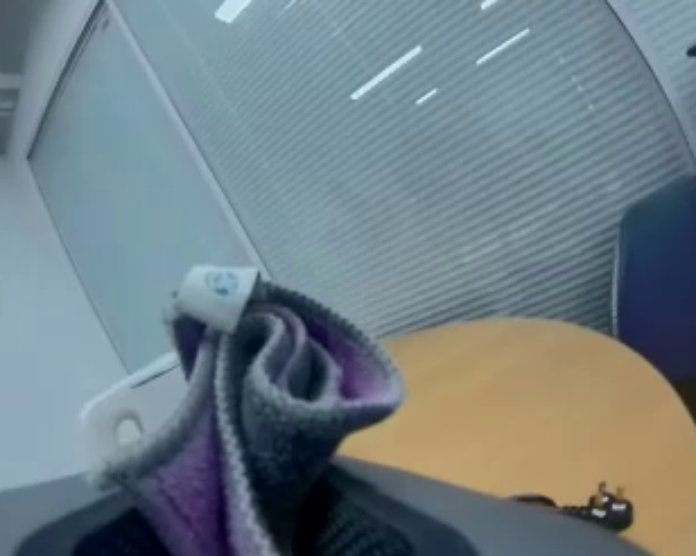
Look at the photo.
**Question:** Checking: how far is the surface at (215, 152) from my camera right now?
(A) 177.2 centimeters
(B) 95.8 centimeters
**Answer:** B

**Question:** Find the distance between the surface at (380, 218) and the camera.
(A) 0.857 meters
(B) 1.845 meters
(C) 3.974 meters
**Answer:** A

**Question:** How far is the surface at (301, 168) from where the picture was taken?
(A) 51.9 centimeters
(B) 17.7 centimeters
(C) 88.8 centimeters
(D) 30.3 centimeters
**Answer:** C

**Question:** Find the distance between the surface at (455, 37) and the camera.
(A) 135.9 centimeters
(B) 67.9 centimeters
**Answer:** B

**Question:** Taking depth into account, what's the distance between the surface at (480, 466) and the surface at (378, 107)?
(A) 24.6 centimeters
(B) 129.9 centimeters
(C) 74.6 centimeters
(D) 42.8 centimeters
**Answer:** C

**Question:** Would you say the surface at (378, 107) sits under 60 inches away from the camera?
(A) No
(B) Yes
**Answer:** B

